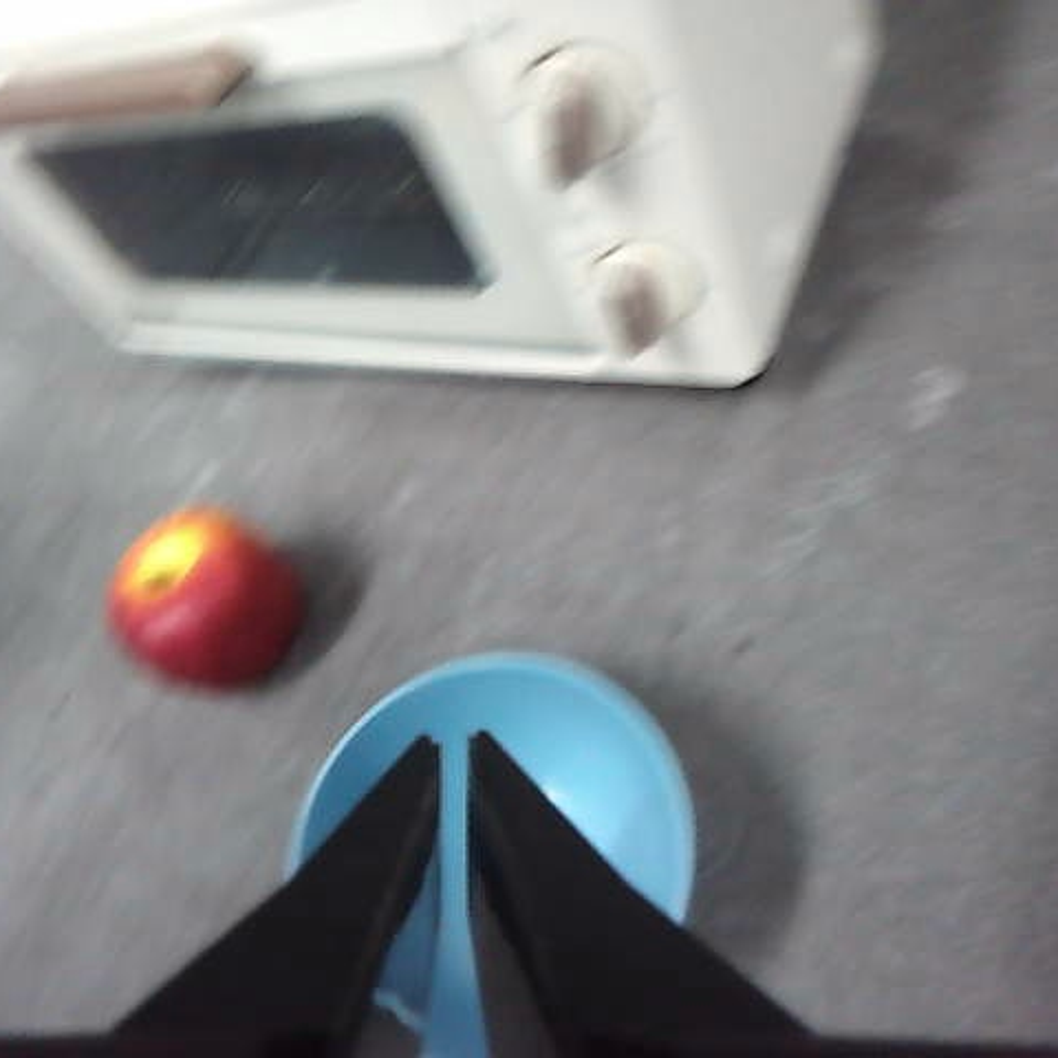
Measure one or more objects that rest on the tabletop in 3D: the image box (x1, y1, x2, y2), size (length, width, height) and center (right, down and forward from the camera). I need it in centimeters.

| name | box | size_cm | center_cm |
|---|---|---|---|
| red apple | [108, 507, 302, 688] | [6.2, 5.6, 6.3] | [-12.5, 3.6, 39.4] |

